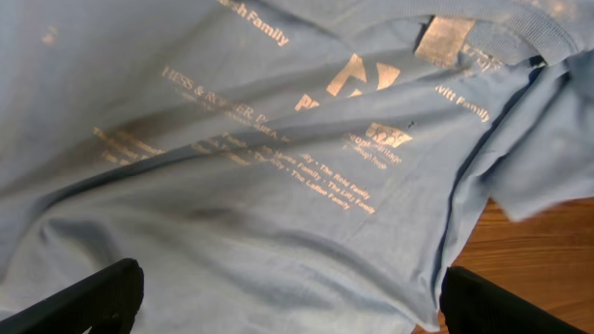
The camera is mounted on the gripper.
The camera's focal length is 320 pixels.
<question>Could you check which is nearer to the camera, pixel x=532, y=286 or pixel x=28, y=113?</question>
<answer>pixel x=28, y=113</answer>
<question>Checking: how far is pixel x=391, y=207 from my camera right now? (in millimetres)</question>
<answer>277 millimeters</answer>
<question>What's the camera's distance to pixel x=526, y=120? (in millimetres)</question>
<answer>275 millimeters</answer>
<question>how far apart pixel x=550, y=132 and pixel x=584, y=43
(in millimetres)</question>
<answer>76 millimeters</answer>
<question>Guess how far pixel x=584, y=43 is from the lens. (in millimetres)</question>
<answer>262 millimeters</answer>
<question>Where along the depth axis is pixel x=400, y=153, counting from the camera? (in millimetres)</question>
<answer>262 millimeters</answer>
